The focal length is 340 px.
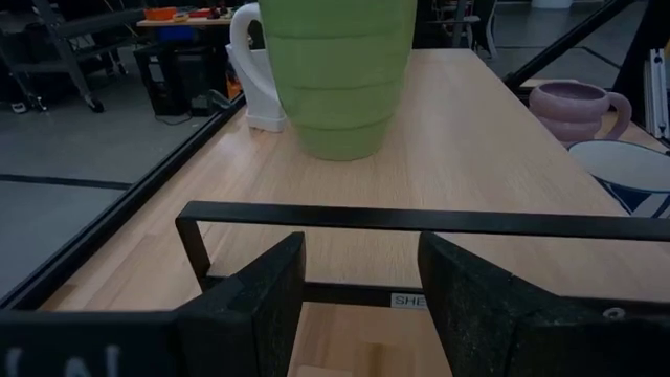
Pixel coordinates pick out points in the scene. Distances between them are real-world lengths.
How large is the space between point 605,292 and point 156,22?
3.303 meters

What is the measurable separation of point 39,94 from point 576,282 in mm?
4216

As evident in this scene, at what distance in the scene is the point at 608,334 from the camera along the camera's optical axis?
0.042 meters

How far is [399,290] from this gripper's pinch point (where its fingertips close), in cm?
3.7

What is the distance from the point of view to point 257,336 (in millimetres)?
59

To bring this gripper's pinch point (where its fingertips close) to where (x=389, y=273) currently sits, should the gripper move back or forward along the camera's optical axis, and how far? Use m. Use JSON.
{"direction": "forward", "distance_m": 0.032}

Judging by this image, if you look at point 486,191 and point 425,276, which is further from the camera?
point 486,191

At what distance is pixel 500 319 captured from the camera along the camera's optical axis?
64 millimetres

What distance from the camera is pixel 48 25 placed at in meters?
2.789

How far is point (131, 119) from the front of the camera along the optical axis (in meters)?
2.858

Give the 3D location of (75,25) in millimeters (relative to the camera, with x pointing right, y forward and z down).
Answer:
(-2295, 2948, -1459)

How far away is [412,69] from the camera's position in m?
0.390

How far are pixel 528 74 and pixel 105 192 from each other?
219.9 centimetres

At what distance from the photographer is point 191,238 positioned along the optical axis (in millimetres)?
133

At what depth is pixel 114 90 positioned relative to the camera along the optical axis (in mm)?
3440

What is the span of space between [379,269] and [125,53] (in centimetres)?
442.2

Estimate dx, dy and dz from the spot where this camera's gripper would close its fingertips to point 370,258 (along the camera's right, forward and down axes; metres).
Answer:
(0.004, 0.040, 0.010)

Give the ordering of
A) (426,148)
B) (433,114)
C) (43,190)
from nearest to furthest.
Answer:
(426,148), (433,114), (43,190)

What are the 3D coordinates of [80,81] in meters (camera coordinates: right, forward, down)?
(-2.311, 3.016, -0.994)

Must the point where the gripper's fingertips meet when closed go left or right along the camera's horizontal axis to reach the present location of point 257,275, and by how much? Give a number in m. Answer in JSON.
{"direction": "left", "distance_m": 0.028}

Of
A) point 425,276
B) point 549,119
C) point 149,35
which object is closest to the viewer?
point 425,276

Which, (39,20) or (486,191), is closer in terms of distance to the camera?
(486,191)

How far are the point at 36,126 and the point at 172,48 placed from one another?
1337 millimetres

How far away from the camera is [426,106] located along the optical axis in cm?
29.8

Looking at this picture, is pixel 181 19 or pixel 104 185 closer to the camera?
pixel 104 185

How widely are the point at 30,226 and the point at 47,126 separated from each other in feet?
5.024

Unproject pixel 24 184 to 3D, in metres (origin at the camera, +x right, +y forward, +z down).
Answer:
(-1.923, 2.064, -0.042)
